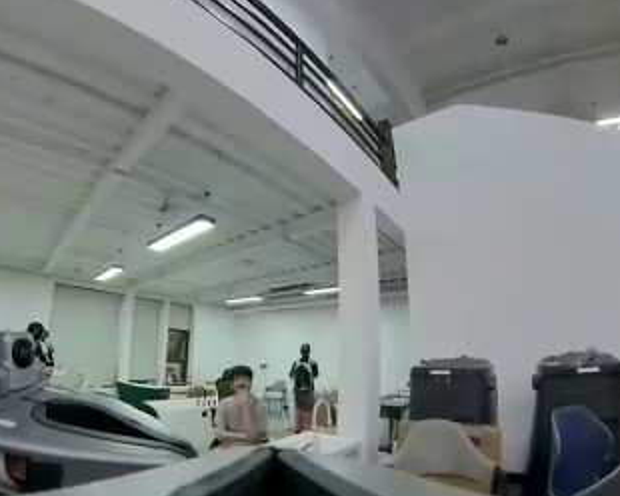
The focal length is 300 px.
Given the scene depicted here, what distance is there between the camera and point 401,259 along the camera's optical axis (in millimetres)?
4872

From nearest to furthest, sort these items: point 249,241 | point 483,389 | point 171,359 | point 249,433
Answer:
1. point 483,389
2. point 249,433
3. point 249,241
4. point 171,359

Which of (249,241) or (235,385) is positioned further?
(249,241)

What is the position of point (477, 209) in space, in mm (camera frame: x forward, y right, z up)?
(2812, 1612, 409)

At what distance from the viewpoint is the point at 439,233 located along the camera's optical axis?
2.97 m

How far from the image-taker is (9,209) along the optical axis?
251.6cm

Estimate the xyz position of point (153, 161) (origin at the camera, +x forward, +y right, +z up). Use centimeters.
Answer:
(229.3, -126.8, 75.5)

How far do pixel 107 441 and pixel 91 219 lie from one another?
3.45 meters

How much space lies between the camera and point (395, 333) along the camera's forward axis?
5681mm

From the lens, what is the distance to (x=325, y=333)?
604.6 centimetres

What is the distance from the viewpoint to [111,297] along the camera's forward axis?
205.60 inches

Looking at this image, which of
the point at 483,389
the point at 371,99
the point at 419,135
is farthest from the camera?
the point at 371,99

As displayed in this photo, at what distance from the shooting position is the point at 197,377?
5.29m

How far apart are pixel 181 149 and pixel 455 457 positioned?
2668 millimetres

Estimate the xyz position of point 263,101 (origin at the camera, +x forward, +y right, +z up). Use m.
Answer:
(1.679, -0.253, 0.850)

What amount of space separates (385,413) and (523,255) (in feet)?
7.34

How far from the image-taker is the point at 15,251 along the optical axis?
3590 millimetres

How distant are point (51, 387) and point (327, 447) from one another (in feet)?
6.59

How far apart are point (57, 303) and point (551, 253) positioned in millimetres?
7176

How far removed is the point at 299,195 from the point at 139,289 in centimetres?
420.0

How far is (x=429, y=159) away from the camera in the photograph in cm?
327.7

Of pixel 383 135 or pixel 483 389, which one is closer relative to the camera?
pixel 483 389

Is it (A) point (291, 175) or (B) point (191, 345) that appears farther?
(B) point (191, 345)
